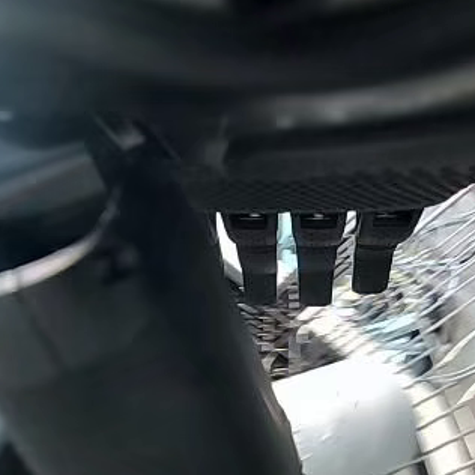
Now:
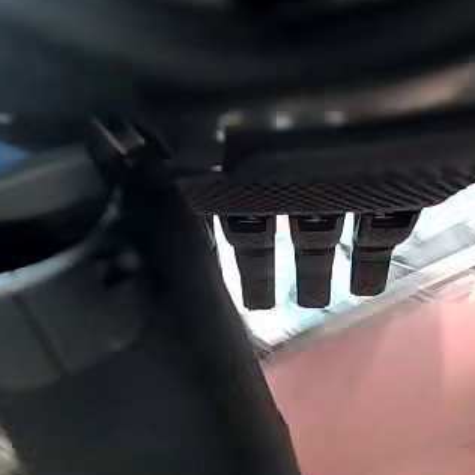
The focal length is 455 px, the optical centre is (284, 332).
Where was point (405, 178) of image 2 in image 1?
on the gripper
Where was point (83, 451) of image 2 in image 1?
on the gripper
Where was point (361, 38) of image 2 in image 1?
on the gripper
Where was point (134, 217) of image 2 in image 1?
on the gripper
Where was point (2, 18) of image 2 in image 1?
on the gripper
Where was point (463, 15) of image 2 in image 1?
on the gripper
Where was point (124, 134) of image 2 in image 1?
on the gripper
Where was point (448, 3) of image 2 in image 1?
on the gripper
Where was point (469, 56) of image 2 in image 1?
on the gripper
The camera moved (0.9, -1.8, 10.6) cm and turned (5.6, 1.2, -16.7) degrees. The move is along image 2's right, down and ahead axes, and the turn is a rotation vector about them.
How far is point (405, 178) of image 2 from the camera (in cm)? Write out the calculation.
In image 1: it moves with the camera, so can't triangulate
Depth ≈ 6.3 cm
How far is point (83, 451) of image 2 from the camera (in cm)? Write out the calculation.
In image 1: it moves with the camera, so can't triangulate
Depth ≈ 5.3 cm
